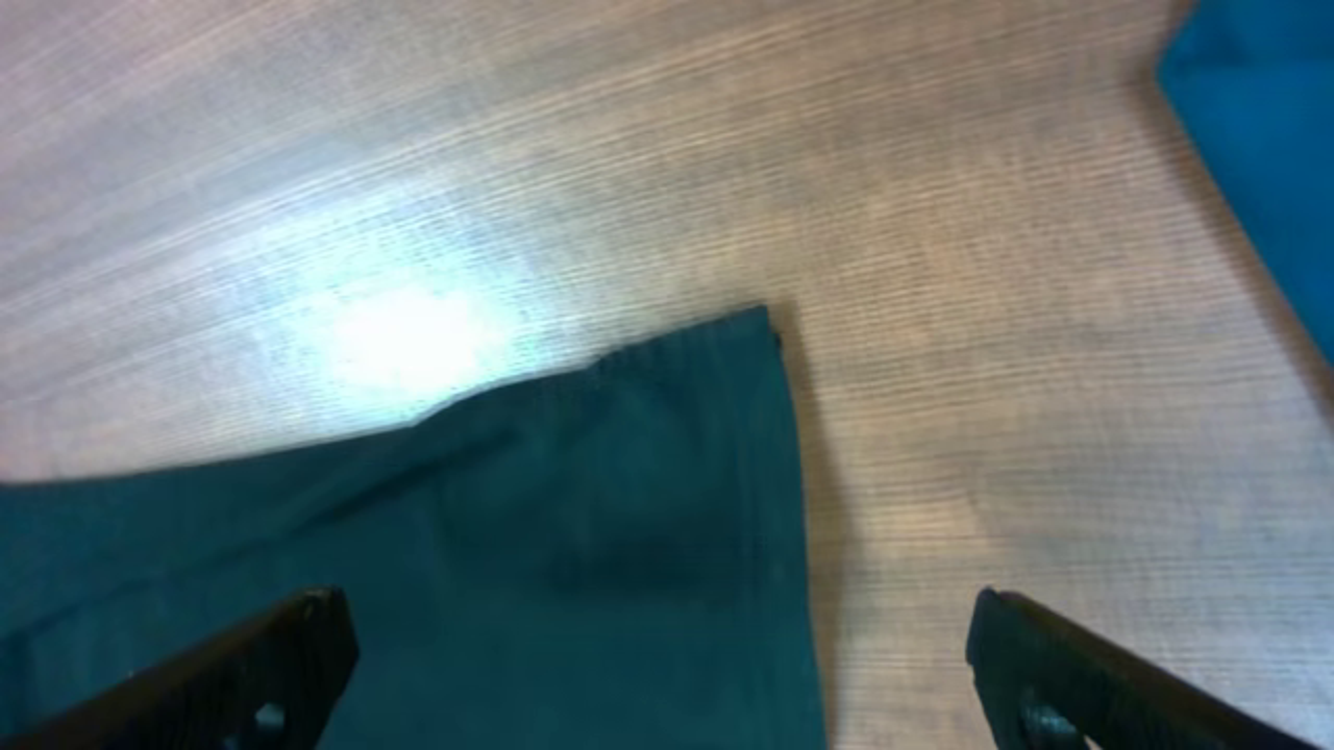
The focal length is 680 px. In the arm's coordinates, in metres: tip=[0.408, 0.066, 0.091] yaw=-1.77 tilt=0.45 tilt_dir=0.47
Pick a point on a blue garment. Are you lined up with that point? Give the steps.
Blue garment: at (1247, 61)
Where the gripper would land: (765, 468)
Gap right in the picture ~ 0.102 m
Gap up in the picture ~ 0.097 m
Picture right, in the arm's axes = (cos(yaw), sin(yaw)) = (cos(-1.77), sin(-1.77)) = (-0.198, -0.980)
Picture up, in the arm's axes = (-sin(yaw), cos(yaw)) = (0.980, -0.198)
Move = gap right * picture right + gap up * picture up = 0.102 * (-0.198, -0.980) + 0.097 * (0.980, -0.198) = (0.075, -0.119) m
Target = tip + move = (0.408, 0.066) + (0.075, -0.119) = (0.483, -0.053) m
Distance to move = sqrt(0.075**2 + (-0.119)**2) = 0.141 m
Lined up (within 0.02 m)? 0.141 >= 0.02, so no
